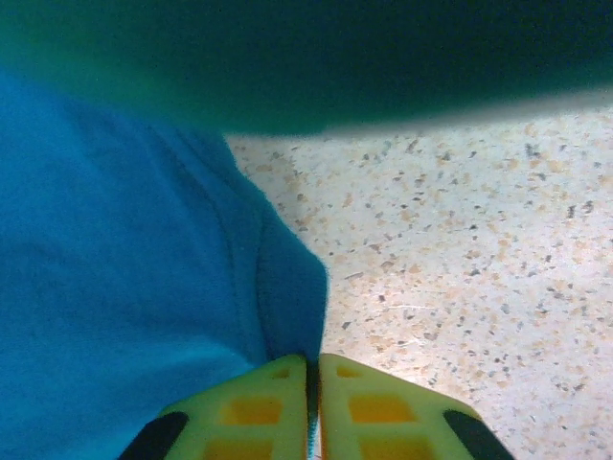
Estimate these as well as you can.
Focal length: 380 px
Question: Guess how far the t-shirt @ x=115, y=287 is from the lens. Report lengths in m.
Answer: 0.117 m.

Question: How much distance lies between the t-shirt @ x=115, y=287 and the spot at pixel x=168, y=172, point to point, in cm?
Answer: 4.0 cm.

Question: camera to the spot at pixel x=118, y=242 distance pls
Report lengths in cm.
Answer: 11.5 cm.

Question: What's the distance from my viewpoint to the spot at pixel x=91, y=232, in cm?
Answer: 11.4 cm.

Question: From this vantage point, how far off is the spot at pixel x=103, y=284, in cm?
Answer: 11.6 cm.

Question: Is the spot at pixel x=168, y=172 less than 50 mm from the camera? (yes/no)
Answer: No.

